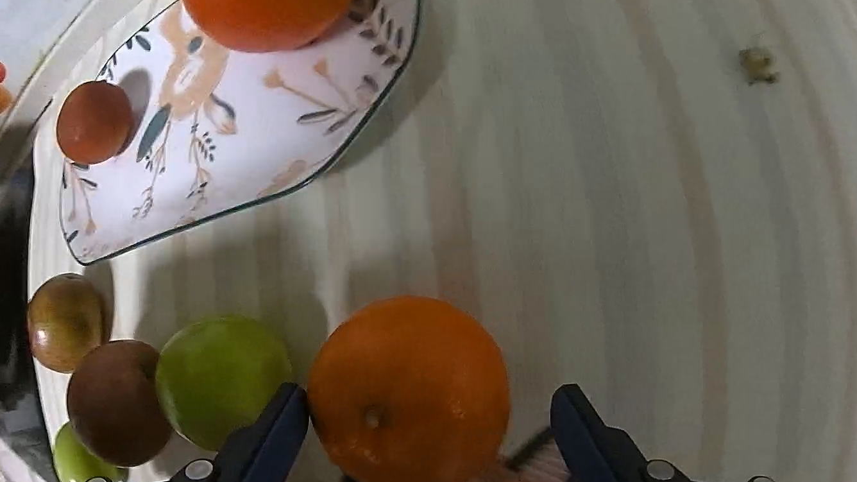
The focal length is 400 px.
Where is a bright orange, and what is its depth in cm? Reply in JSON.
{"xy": [407, 389], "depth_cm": 9.6}
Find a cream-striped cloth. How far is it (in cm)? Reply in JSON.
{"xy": [718, 253], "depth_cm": 11.8}
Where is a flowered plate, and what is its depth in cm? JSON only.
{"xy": [233, 131], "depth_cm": 16.5}
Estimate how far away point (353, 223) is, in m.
0.154
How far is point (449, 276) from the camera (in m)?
0.145
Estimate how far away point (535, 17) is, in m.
0.135
